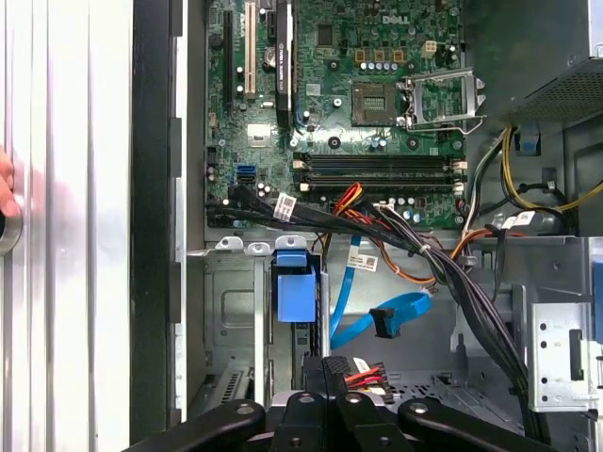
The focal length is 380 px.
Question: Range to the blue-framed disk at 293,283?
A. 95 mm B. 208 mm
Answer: B

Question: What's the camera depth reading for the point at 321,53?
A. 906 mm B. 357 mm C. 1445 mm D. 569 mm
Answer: B

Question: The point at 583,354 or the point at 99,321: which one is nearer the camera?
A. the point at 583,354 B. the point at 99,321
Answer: A

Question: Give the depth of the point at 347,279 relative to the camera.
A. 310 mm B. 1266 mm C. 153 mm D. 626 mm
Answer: A

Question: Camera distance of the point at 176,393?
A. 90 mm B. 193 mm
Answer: B

